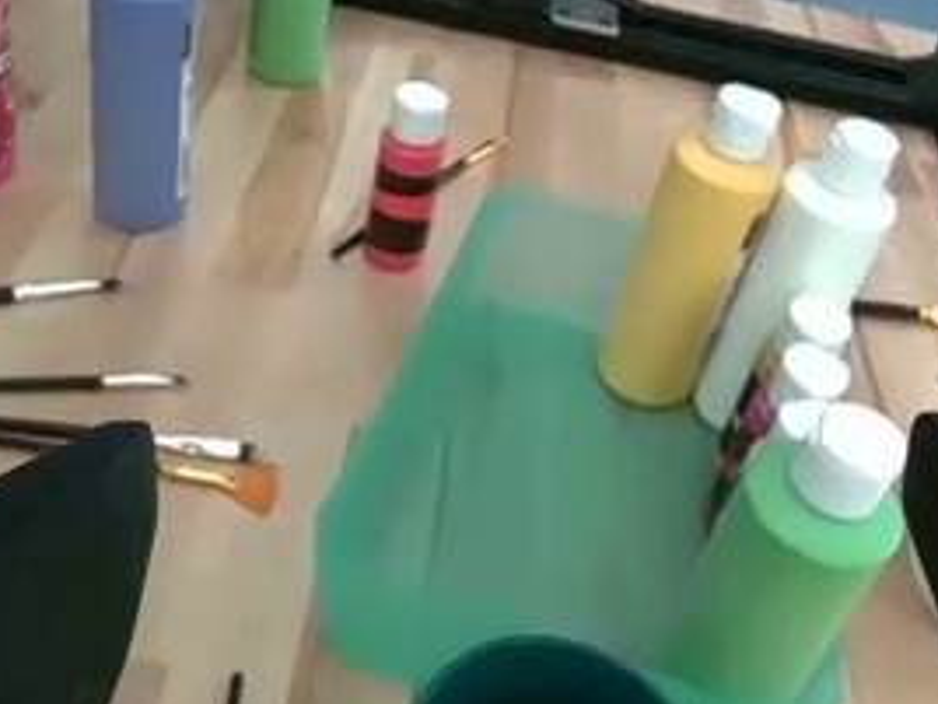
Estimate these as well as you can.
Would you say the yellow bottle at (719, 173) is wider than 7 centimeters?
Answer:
Nope
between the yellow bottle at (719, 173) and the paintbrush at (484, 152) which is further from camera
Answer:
The paintbrush
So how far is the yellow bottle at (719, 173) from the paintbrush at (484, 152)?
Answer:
25.9 centimeters
